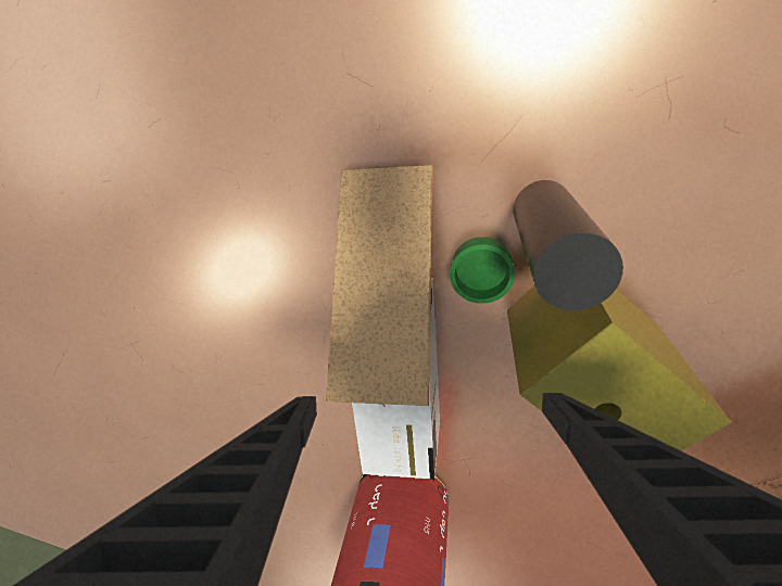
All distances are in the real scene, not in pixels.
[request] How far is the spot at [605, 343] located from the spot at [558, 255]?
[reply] 4.4 centimetres
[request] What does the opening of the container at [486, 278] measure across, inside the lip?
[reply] 2.8 centimetres
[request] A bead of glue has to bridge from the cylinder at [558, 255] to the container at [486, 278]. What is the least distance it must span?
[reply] 1.1 centimetres
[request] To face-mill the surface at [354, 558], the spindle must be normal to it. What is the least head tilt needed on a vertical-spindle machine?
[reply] 90 degrees
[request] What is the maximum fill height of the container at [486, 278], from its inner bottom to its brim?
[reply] 1.0 centimetres
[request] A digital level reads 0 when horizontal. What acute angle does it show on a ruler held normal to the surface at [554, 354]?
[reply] 0 degrees
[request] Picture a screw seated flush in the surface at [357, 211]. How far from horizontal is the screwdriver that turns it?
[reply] 51 degrees
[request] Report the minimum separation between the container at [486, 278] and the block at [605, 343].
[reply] 1.3 centimetres
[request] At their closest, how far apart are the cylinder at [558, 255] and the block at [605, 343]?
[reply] 1.4 centimetres
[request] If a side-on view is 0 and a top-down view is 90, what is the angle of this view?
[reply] 62 degrees
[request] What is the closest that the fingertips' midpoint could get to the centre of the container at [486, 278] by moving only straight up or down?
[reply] 1.8 centimetres
